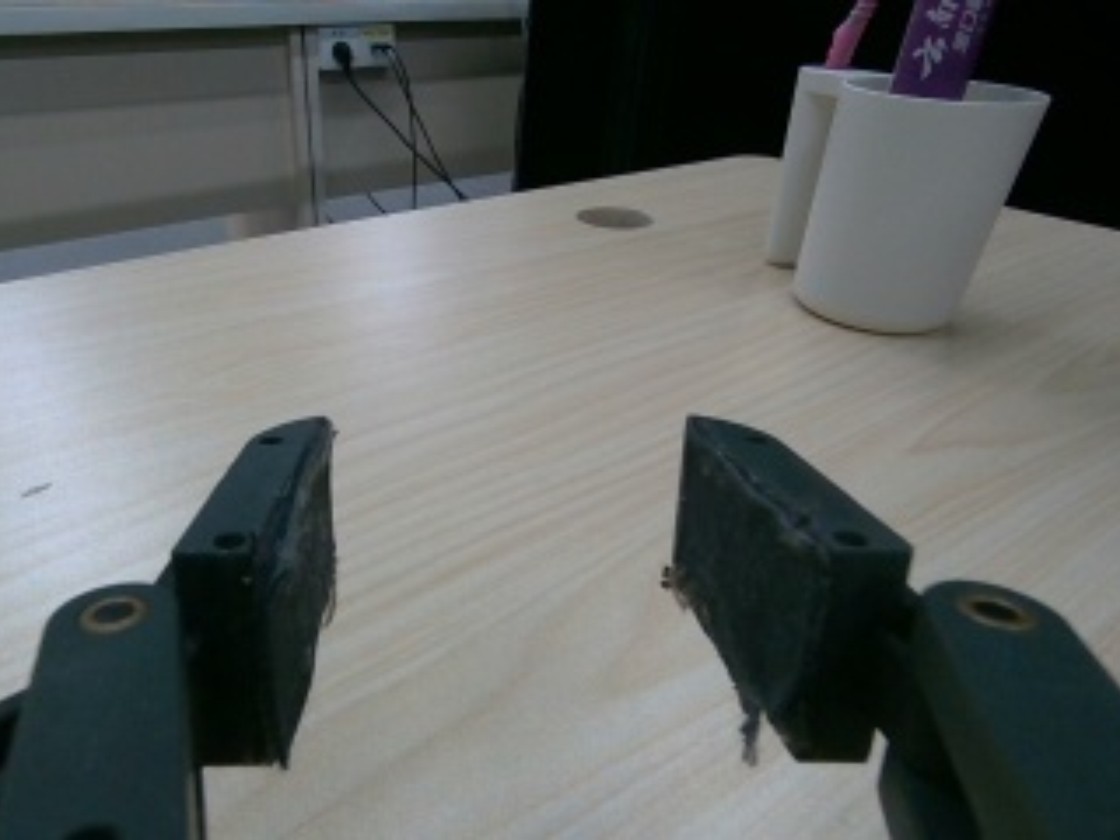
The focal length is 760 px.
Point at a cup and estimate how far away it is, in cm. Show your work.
Pixel: (897, 162)
Endpoints: (880, 332), (920, 100)
Apparent span = √((920 - 880)² + (332 - 100)²) = 235 px
Real span ≈ 9.5 cm
Distance = focal length × real span / apparent span = 760 × 9.5 / 235 = 30.7 cm
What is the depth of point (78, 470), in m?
0.241
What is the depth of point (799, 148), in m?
0.373
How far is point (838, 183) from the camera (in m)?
0.323
